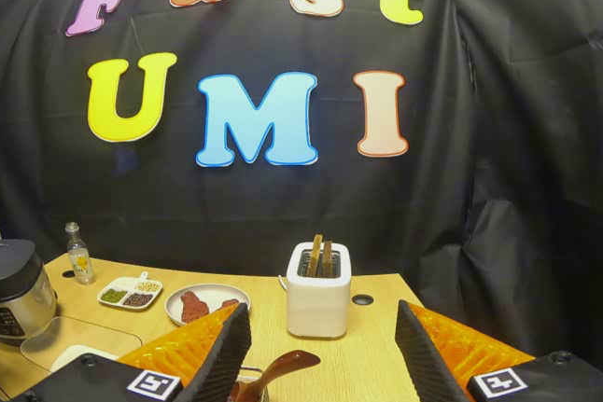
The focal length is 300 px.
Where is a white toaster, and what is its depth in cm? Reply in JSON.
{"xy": [317, 300], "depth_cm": 51.9}
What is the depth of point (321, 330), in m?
0.533
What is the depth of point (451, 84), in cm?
88.0
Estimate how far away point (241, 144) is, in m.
0.826
